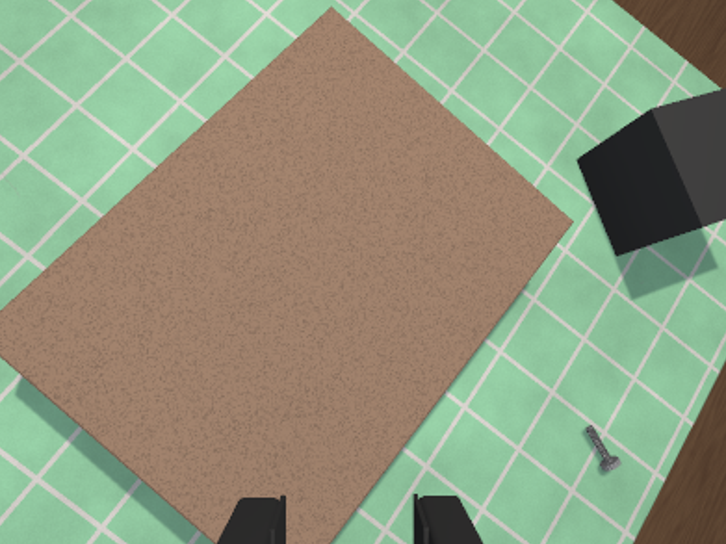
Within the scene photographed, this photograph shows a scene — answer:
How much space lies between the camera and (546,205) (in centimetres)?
23.5

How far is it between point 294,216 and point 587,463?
0.192m

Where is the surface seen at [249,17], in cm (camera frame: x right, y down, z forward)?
(-6.0, -13.4, 28.0)

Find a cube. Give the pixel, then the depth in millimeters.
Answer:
(686, 168), 243 millimeters

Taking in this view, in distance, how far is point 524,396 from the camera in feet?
0.882

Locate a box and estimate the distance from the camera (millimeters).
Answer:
(285, 292), 205 millimeters

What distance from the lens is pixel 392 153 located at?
0.225 m

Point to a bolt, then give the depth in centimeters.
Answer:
(608, 459), 26.4 centimeters

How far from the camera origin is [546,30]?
31.6cm

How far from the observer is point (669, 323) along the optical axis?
0.963ft

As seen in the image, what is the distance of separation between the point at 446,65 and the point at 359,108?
0.097 metres

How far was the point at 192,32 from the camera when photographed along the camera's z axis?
27.2cm

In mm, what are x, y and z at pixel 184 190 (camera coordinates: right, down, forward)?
(-69, -32, 205)

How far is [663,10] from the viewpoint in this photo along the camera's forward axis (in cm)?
128.9

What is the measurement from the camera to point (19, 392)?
0.224 m

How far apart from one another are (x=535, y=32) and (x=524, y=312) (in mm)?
166

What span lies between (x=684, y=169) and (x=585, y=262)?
0.221ft
